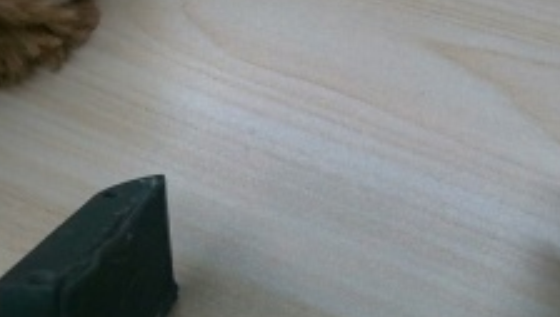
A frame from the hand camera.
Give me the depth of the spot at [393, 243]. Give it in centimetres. Around 11 centimetres.
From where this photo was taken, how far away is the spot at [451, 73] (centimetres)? Around 13 centimetres.
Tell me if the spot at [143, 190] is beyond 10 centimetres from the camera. No.
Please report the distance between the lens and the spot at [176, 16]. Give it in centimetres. Around 14 centimetres.
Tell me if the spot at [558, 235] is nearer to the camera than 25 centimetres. Yes.
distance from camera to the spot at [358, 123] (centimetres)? Around 12 centimetres.
